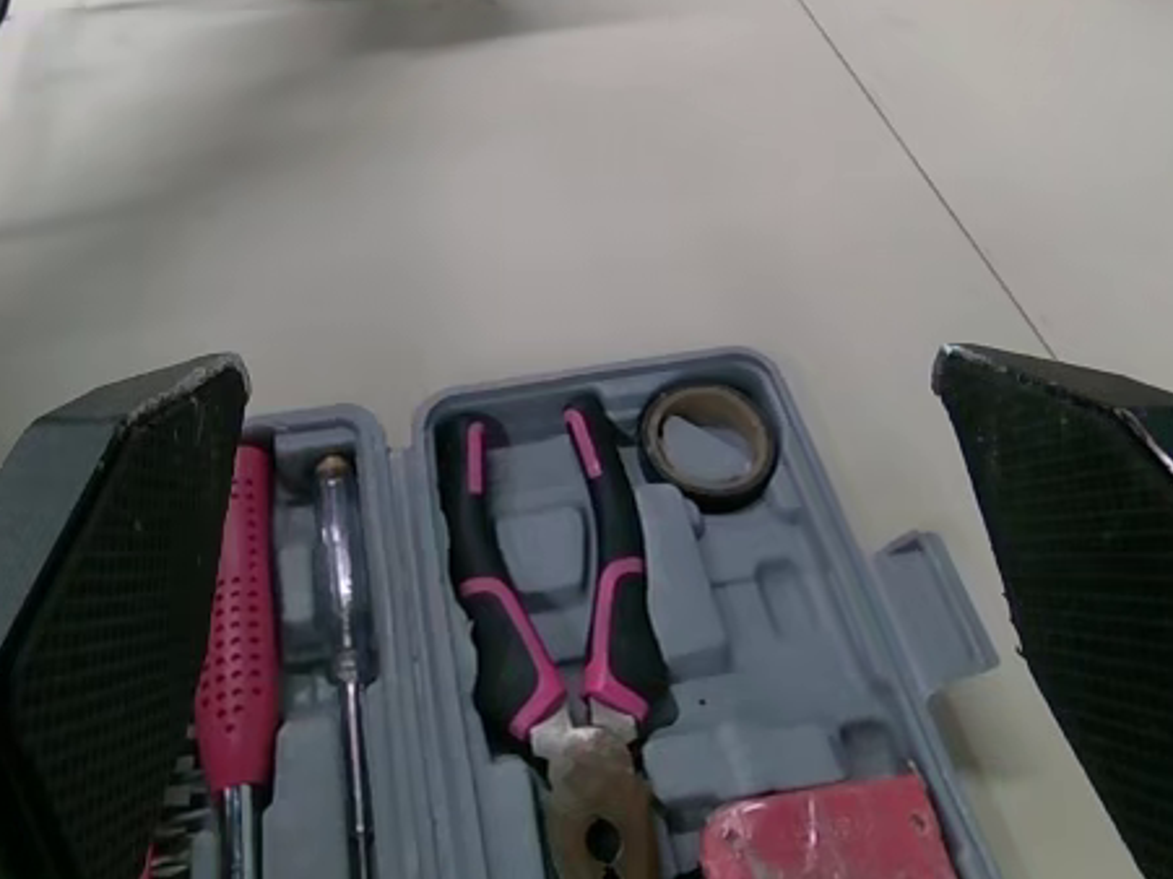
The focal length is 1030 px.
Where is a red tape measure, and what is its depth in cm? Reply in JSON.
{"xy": [830, 864], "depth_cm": 23.3}
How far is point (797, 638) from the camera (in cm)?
27.9
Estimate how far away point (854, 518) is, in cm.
31.1
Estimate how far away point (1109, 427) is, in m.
0.07
